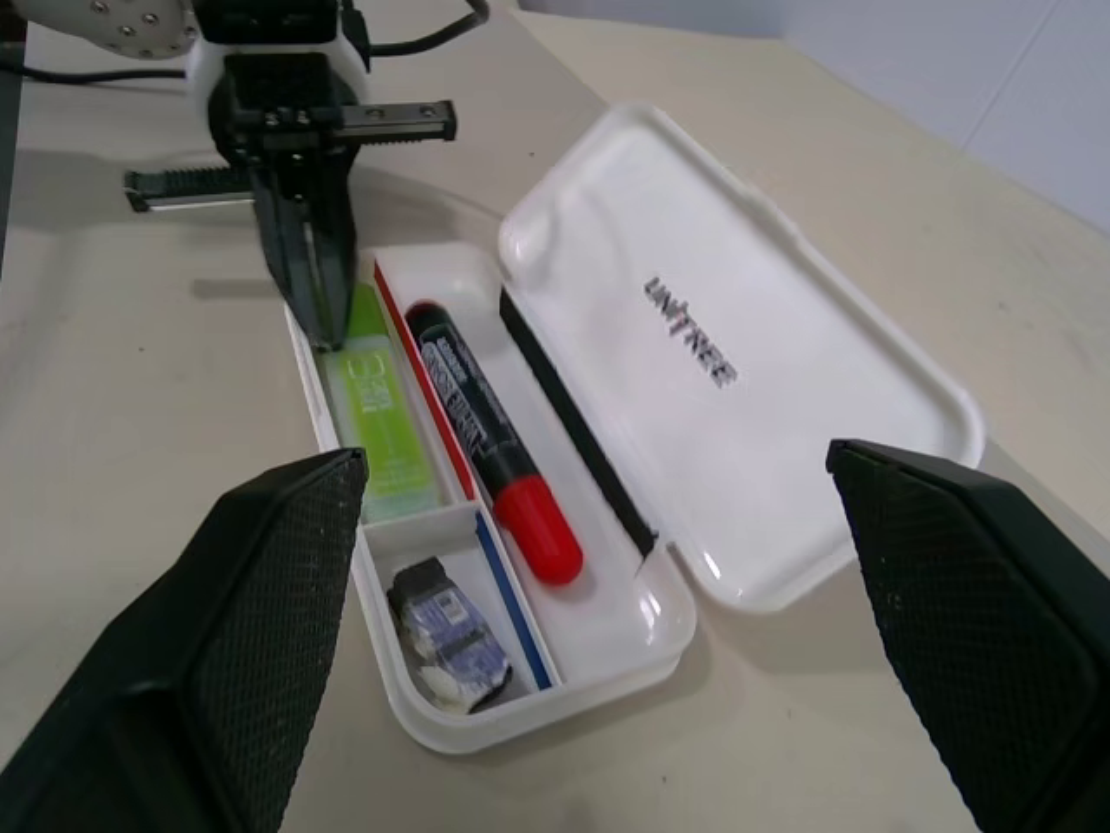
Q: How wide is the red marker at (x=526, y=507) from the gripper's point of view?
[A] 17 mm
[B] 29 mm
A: A
